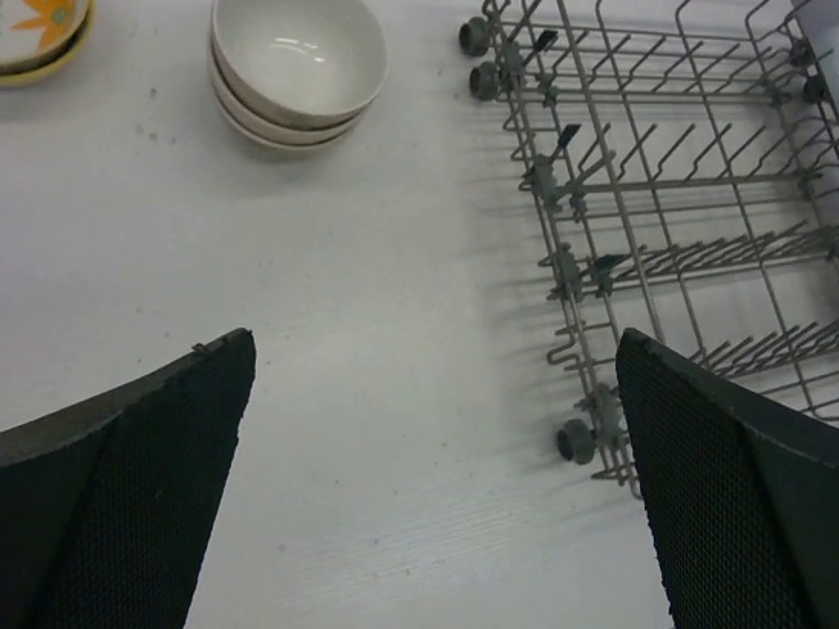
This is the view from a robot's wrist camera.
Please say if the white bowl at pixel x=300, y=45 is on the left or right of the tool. Left
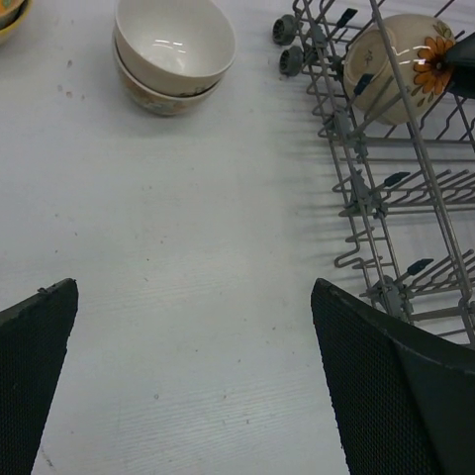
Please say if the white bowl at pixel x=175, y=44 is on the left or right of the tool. Left
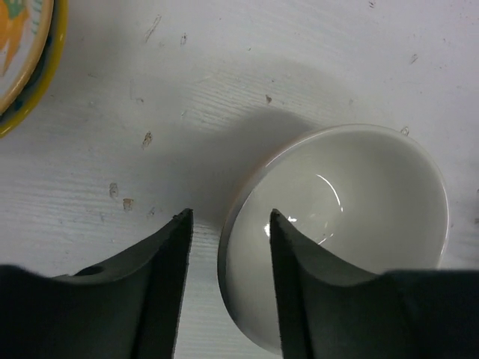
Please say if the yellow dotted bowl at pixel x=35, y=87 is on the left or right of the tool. Left
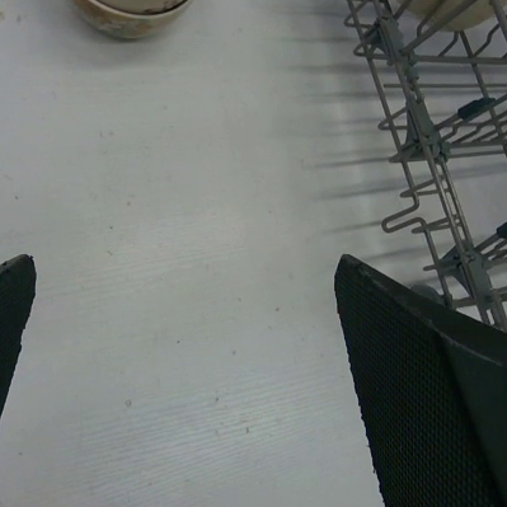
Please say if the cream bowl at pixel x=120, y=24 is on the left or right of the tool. Left
